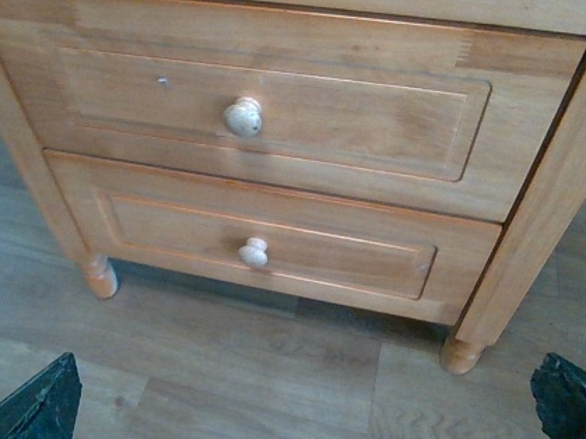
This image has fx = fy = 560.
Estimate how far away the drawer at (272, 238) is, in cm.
49.3
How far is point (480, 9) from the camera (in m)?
0.28
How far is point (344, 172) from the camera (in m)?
0.40
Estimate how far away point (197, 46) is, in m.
0.34
